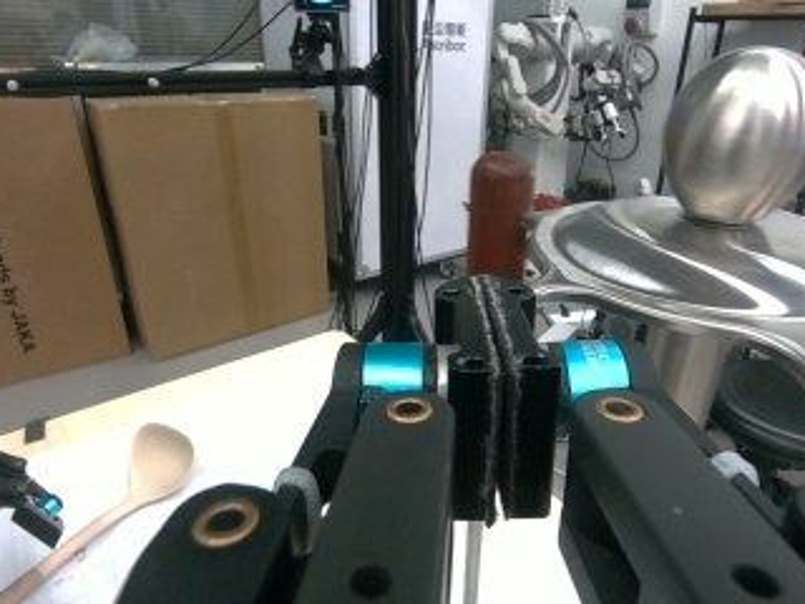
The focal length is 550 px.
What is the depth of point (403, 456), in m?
0.06
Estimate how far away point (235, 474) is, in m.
0.59
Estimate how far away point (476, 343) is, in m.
0.09
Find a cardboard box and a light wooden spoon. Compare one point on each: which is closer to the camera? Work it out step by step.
Cardboard box: pixel (210, 159), depth ≈ 189.0 cm
Light wooden spoon: pixel (162, 451), depth ≈ 58.1 cm
Compare the depths: 58.1 < 189.0
Closer: light wooden spoon
